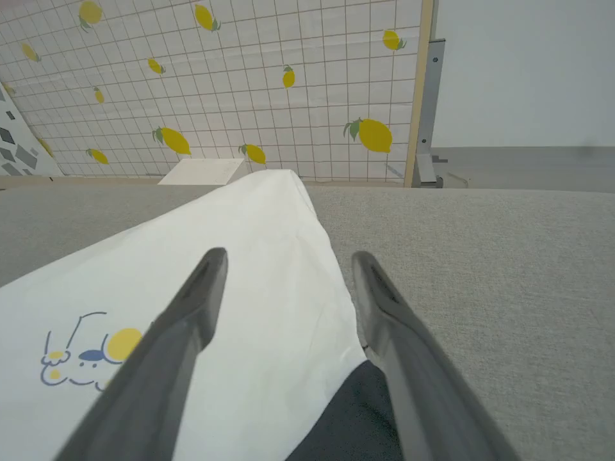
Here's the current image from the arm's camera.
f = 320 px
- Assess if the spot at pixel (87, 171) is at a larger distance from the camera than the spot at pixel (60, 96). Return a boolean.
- true
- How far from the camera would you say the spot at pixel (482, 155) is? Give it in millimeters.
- The spot at pixel (482, 155) sits 993 millimeters from the camera.
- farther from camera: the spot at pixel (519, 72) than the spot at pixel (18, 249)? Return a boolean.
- true
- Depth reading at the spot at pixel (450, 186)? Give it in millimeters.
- The depth at the spot at pixel (450, 186) is 981 millimeters.
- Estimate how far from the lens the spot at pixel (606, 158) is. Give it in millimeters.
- The distance from the camera to the spot at pixel (606, 158) comes out to 927 millimeters.
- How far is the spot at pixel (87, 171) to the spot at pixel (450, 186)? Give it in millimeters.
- The real-world distance between the spot at pixel (87, 171) and the spot at pixel (450, 186) is approximately 1278 millimeters.
